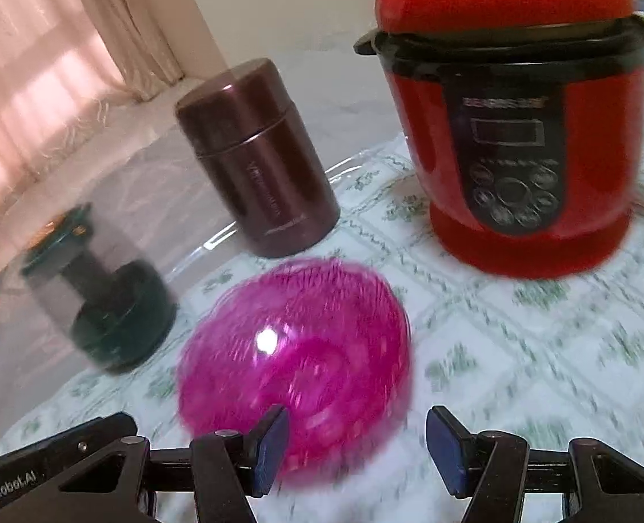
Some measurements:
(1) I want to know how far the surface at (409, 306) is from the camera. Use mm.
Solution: around 350 mm
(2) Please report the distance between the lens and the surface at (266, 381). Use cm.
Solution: around 32.2 cm
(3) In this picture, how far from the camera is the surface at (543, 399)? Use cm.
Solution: around 25.1 cm
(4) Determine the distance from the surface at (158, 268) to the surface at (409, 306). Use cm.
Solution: around 35.3 cm
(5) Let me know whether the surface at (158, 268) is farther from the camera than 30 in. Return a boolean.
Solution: false
